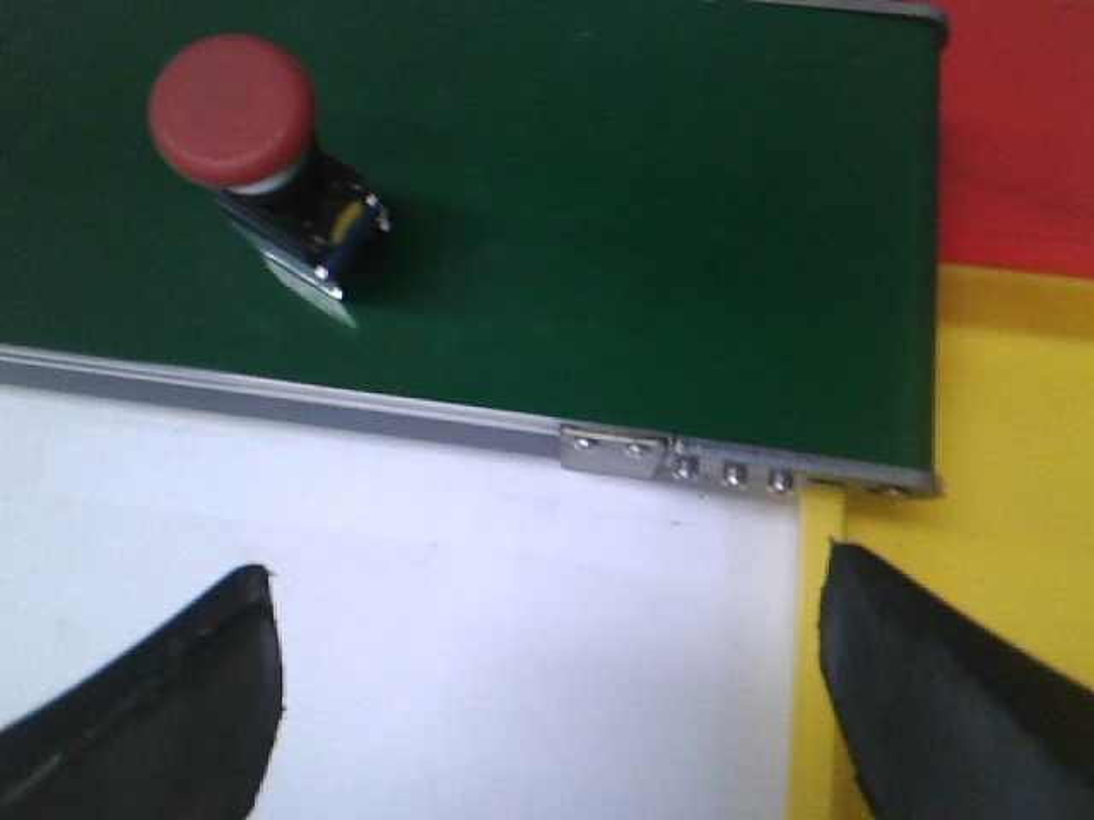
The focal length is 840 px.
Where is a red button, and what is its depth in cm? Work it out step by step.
Position in the image: (233, 101)
Endpoints: (149, 111), (313, 111)
Size in the image = 313 - 149 = 164 px
Physical size ≈ 3.7 cm
Depth = focal length · physical size / size in the image = 840 · 3.7 / 164 = 19.0 cm
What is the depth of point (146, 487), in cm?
32.1
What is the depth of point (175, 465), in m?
0.323
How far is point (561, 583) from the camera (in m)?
0.308
